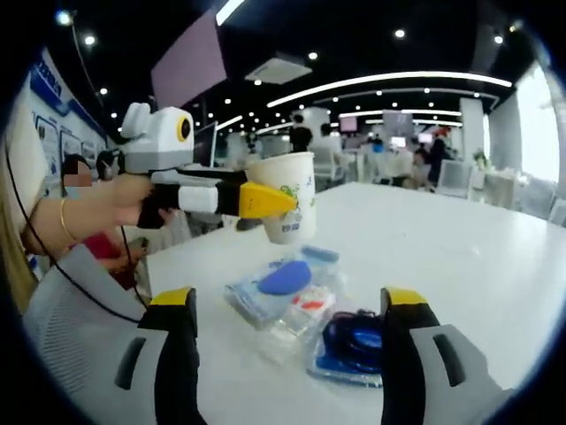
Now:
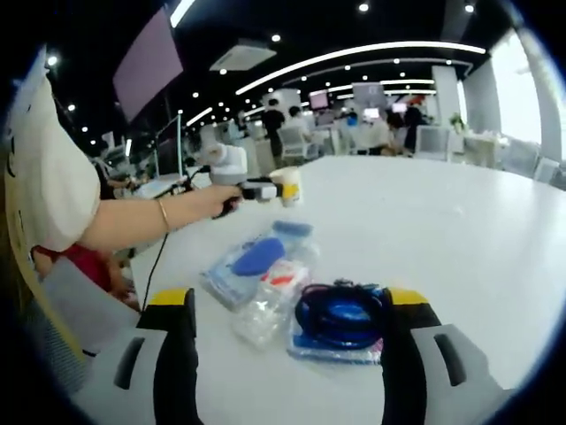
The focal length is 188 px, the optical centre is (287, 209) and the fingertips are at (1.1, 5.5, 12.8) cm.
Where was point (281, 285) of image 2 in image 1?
[312, 309]
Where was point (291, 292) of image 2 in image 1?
[320, 317]
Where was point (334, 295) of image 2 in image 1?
[358, 323]
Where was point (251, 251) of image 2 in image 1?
[278, 271]
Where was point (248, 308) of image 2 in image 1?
[273, 327]
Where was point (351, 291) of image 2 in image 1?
[374, 321]
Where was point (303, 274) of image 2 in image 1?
[332, 300]
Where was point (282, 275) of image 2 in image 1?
[313, 301]
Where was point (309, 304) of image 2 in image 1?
[336, 329]
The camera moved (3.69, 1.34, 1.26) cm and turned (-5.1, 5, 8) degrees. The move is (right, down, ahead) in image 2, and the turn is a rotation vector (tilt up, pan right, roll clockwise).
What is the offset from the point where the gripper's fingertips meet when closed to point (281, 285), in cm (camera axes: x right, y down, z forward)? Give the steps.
Match in image 1: (312, 309)
Lens distortion: too large to triangulate
Depth by eye ≈ 21.6 cm
Right of the camera ≈ -0.6 cm
Down from the camera ≈ 9.3 cm
From the fingertips = (right, down, depth) − fingertips = (-0.6, 9.3, 21.6) − (1.1, 5.5, 12.8) = (-1.7, 3.8, 8.8) cm
Would the fingertips close on that exact spot? no
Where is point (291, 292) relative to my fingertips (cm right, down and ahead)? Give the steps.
Match in image 1: (320, 317)
Lens distortion: too large to triangulate
Depth by eye ≈ 21.3 cm
Right of the camera ≈ 0.5 cm
Down from the camera ≈ 10.2 cm
From the fingertips = (right, down, depth) − fingertips = (0.5, 10.2, 21.3) − (1.1, 5.5, 12.8) = (-0.6, 4.7, 8.5) cm
Would the fingertips close on that exact spot? no
